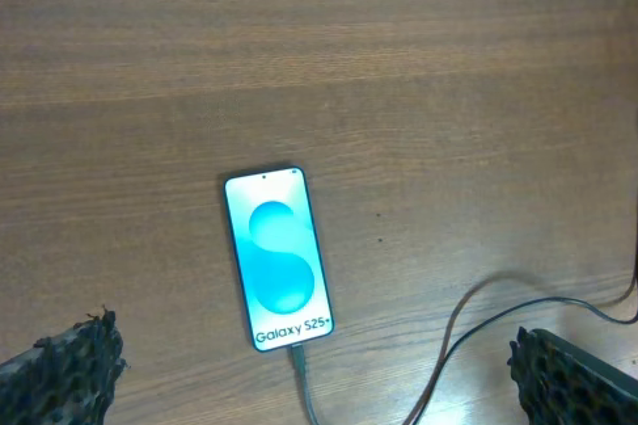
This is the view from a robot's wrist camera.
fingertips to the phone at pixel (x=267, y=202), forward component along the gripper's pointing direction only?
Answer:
approx. 10.8 in
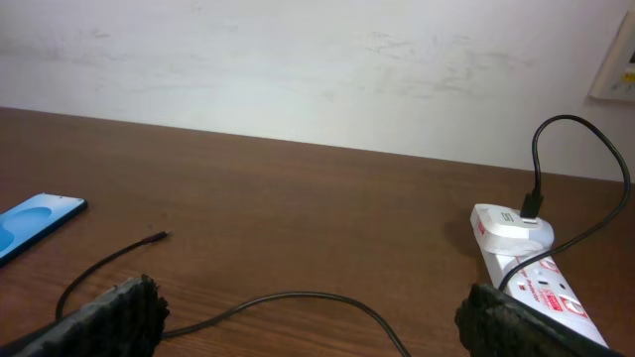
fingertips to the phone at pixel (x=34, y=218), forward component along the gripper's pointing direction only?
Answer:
approx. 9.8 in
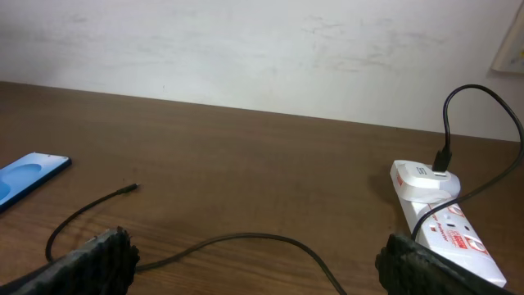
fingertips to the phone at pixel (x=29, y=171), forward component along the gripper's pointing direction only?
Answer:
approx. 10.1 in
